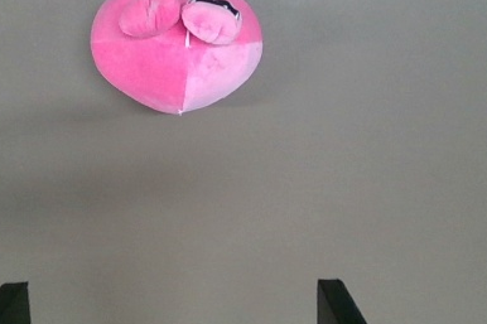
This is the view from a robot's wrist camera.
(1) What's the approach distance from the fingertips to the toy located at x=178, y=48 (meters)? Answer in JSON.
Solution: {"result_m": 0.310}
